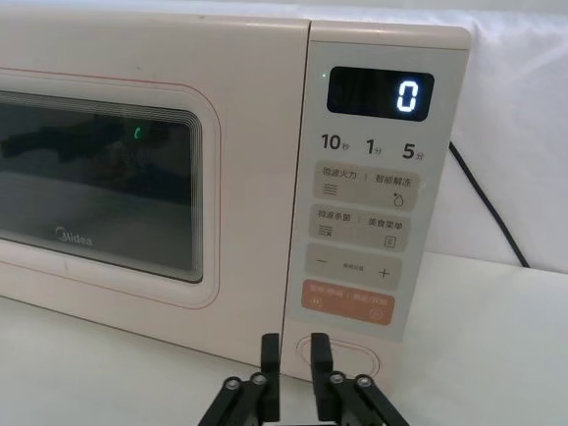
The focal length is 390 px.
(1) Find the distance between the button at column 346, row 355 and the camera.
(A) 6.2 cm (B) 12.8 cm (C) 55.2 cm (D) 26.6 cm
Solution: (D) 26.6 cm
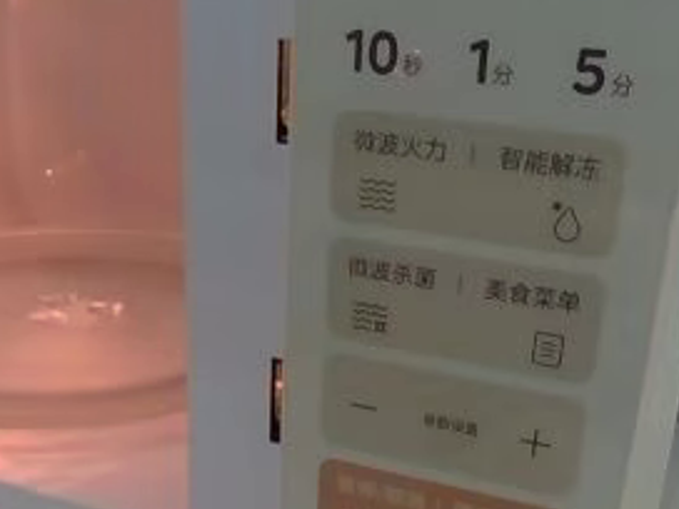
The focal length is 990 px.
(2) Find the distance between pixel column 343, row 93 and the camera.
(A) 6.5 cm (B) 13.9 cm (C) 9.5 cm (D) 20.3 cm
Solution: (D) 20.3 cm
